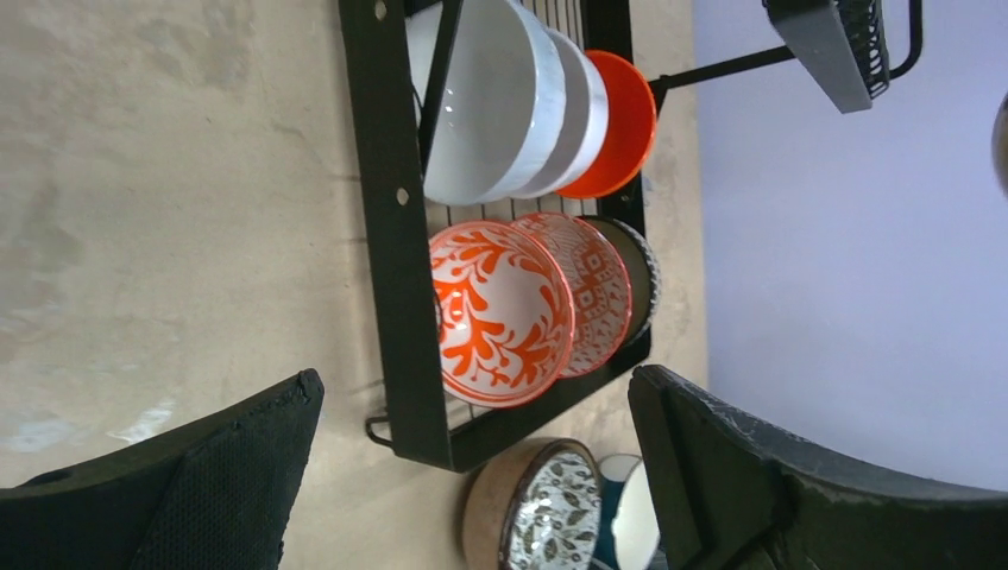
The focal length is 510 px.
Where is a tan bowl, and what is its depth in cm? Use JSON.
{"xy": [543, 462], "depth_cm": 35.6}
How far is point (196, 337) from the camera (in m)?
0.244
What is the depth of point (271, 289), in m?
0.273
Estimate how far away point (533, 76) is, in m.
0.252
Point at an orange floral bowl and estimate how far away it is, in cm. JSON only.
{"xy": [505, 303], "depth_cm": 35.2}
